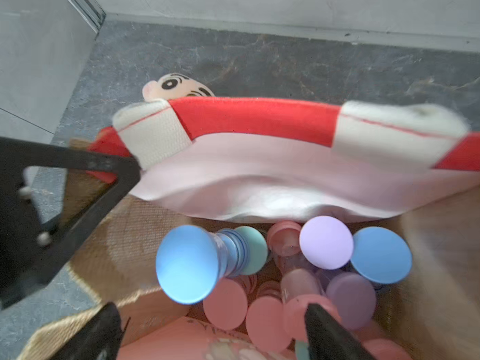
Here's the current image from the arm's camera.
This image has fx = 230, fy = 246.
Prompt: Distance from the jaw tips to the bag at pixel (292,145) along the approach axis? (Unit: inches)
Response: 2.6 inches.

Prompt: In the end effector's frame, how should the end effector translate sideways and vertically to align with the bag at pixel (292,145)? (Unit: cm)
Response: Right 4.3 centimeters; up 4.6 centimeters.

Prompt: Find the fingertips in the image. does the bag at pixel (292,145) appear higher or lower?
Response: Higher.

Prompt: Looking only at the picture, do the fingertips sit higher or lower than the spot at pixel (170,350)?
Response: Higher.

